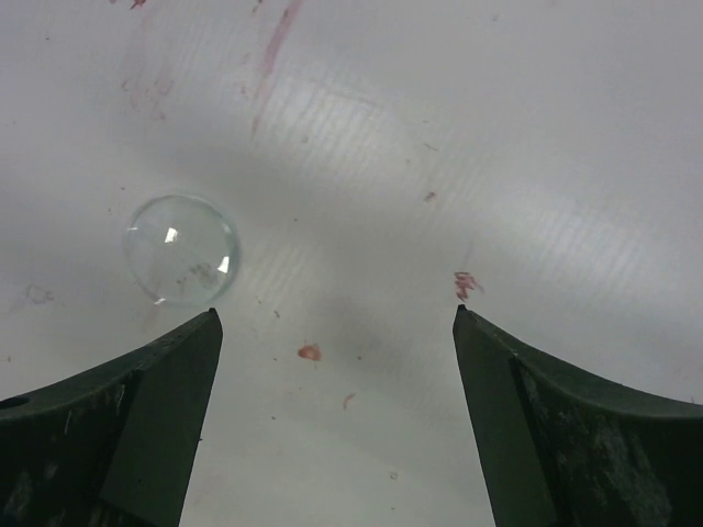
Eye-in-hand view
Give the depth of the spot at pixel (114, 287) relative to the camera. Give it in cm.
24.9
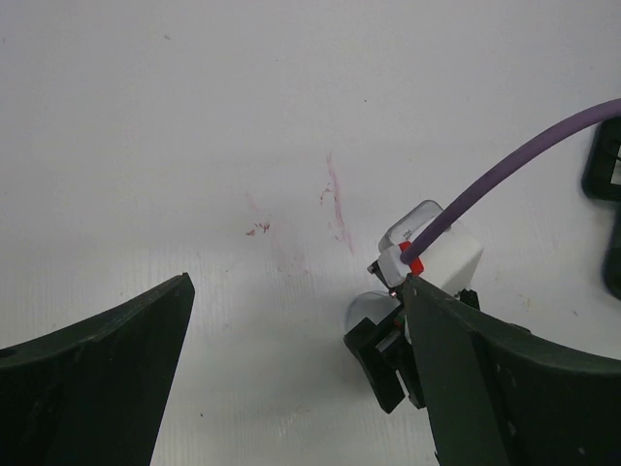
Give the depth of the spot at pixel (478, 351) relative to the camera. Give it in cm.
8.3
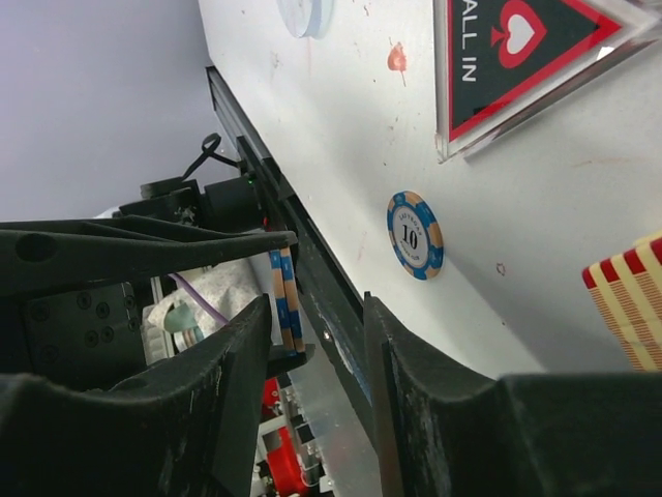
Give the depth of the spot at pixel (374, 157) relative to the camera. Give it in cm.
19.2
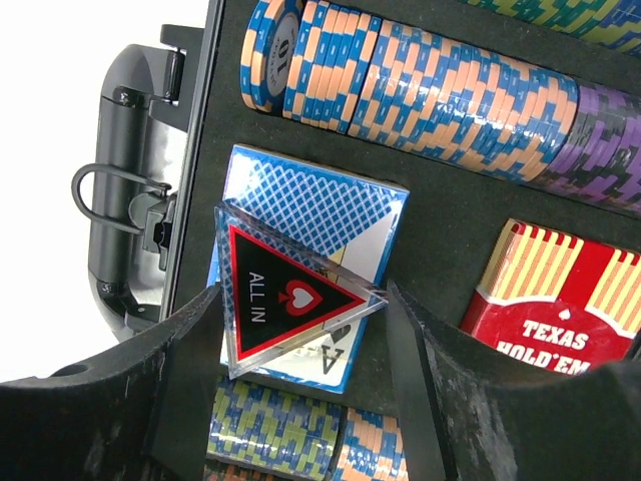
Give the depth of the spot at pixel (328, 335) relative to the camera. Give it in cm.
15.9
